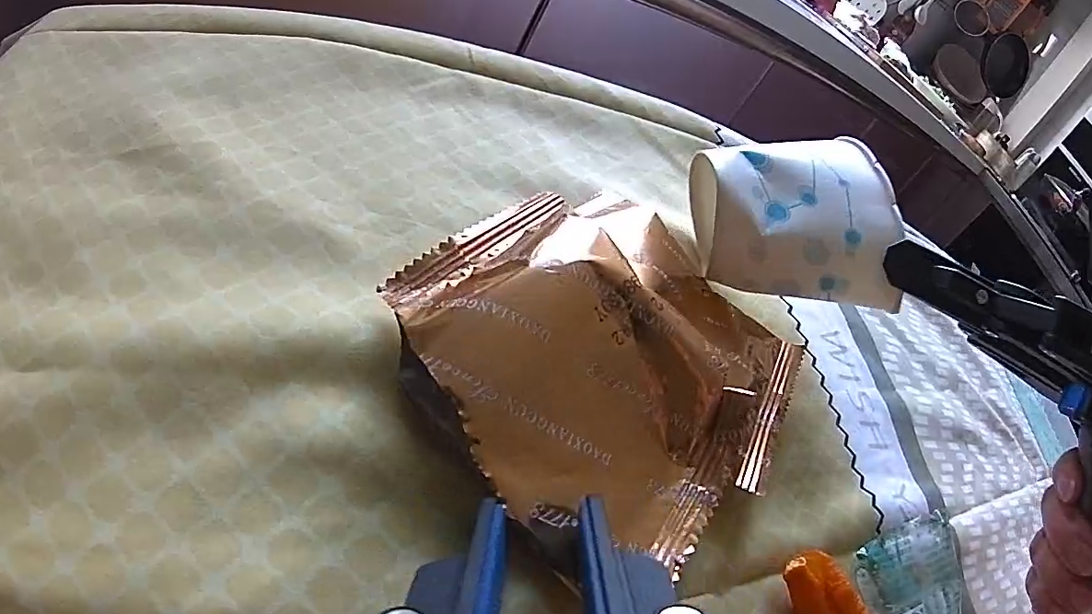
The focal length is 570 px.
<question>The copper foil bag: how wide? Roughly is fine. Reply in plain English.</question>
<answer>101 millimetres wide.</answer>
<question>How much distance separates the camera from the yellow cloth? Roughly is fine. Reply in plain English.</question>
<answer>About 97 millimetres.</answer>
<question>Measure the yellow cloth at column 109, row 434 to the copper foil bag at column 569, row 346, straight line. Roughly is fine. Reply in plain English.</question>
<answer>Just about 112 millimetres.</answer>
